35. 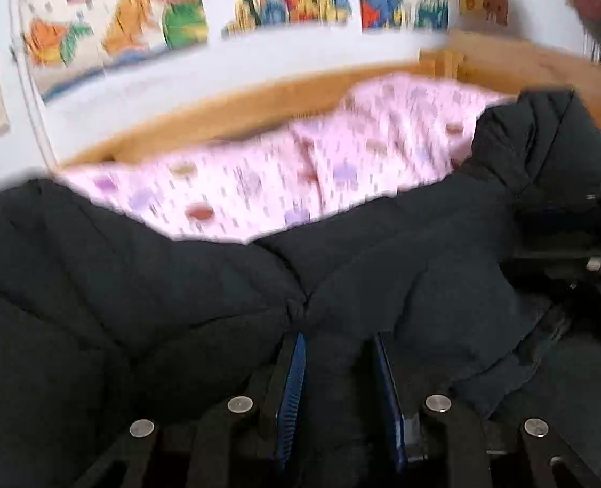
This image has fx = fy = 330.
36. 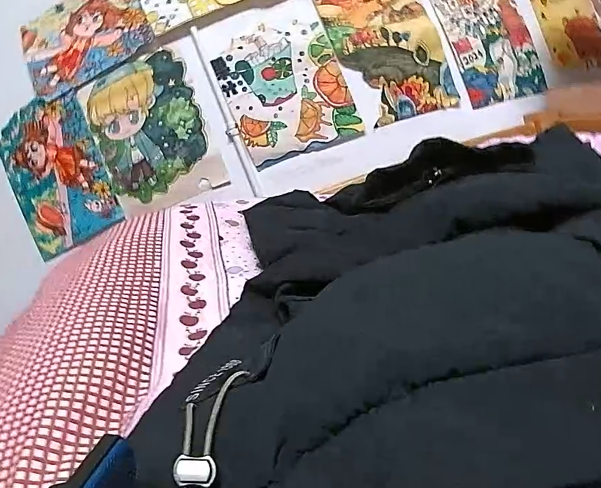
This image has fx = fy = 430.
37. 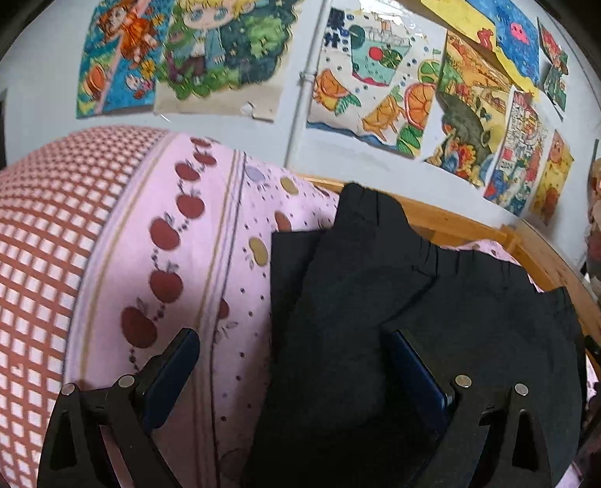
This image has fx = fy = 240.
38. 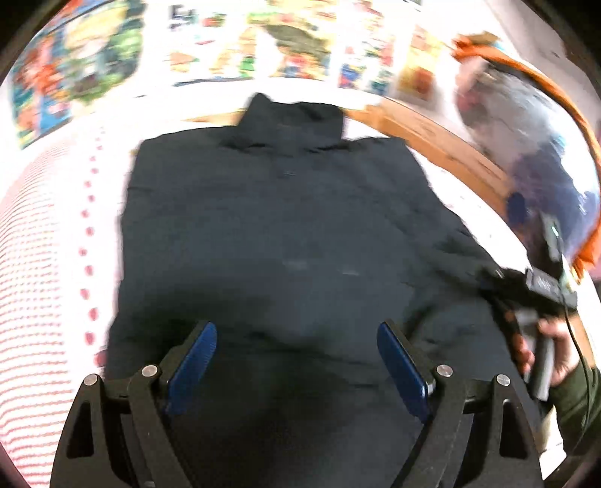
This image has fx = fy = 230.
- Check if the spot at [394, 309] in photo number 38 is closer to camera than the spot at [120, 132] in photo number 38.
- yep
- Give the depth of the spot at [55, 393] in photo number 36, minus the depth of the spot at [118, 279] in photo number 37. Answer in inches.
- 6.8 inches
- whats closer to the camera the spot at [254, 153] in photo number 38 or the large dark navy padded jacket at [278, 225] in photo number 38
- the large dark navy padded jacket at [278, 225] in photo number 38
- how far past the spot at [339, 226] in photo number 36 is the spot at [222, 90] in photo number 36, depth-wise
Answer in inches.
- approx. 16.2 inches
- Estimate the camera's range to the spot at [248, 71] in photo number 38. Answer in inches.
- approx. 19.3 inches
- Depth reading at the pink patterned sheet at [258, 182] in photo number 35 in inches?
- approx. 9.0 inches
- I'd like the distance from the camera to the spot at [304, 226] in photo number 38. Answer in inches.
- approx. 10.6 inches
